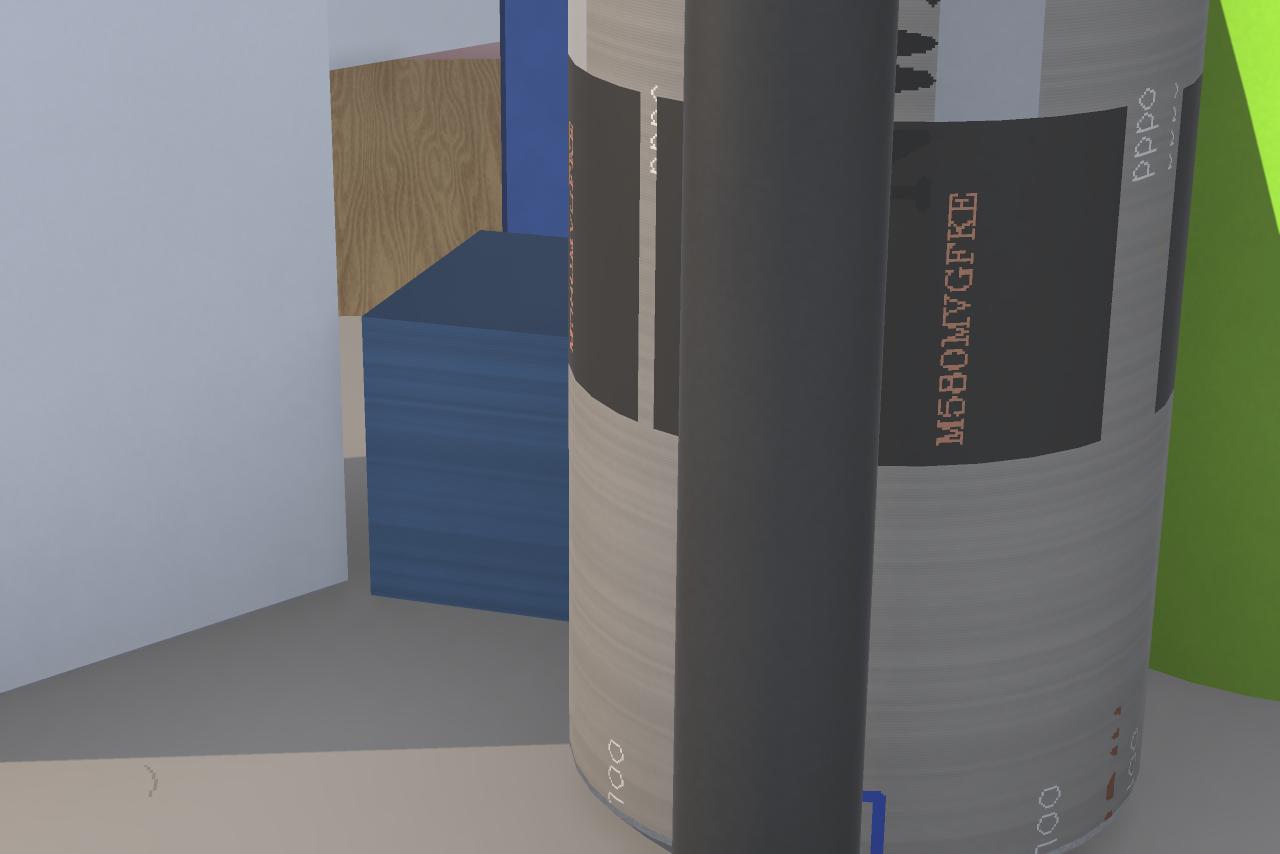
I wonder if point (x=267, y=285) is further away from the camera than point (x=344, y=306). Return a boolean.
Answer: false
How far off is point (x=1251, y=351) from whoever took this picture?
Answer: 28.4 cm
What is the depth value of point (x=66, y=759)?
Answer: 28.0 cm
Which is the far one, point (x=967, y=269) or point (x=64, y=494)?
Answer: point (x=64, y=494)
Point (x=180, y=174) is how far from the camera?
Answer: 29.2 cm
